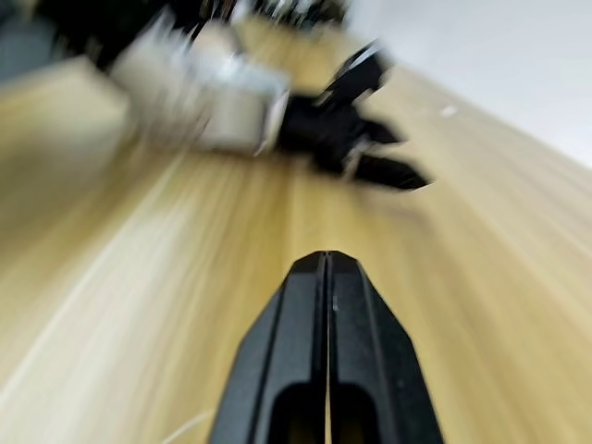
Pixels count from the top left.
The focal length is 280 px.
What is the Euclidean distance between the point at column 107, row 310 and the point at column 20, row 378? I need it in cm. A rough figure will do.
The vector from the point at column 107, row 310 to the point at column 20, row 378 has a length of 4 cm.
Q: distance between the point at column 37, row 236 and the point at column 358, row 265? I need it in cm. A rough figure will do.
Measured point to point, the point at column 37, row 236 and the point at column 358, row 265 are 20 cm apart.
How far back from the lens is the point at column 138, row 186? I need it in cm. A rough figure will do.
The camera is separated from the point at column 138, row 186 by 22 cm.
